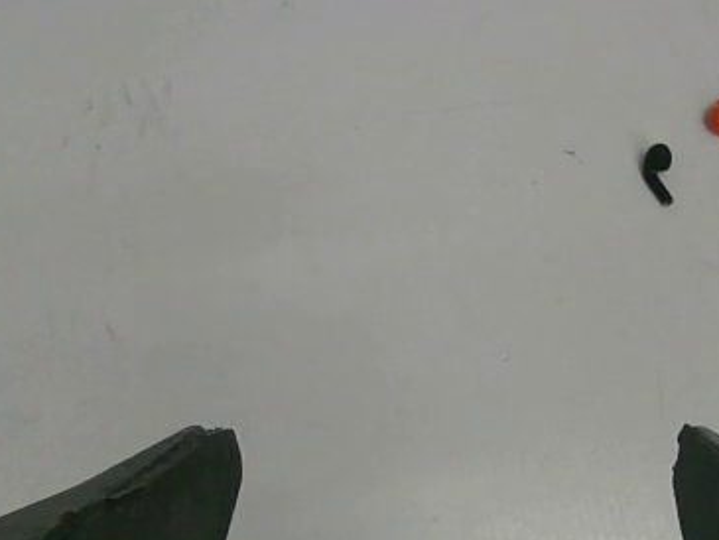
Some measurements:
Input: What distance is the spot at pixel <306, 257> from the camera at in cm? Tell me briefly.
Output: Approximately 38.5 centimeters.
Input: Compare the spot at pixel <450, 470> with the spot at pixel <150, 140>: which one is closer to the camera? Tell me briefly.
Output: Closer: the spot at pixel <450, 470>
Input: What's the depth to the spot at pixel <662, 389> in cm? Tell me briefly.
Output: I'd say 35.9 centimeters.
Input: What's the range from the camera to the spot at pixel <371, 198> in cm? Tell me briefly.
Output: Depth: 39.8 centimeters.
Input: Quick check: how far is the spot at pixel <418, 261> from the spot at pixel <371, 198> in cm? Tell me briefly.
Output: About 4.1 centimeters apart.
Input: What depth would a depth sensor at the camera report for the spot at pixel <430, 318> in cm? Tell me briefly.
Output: I'd say 37.3 centimeters.
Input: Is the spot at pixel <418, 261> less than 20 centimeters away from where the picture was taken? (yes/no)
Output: no
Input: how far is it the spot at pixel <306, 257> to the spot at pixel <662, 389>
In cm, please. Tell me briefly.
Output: Just about 18.6 centimeters.
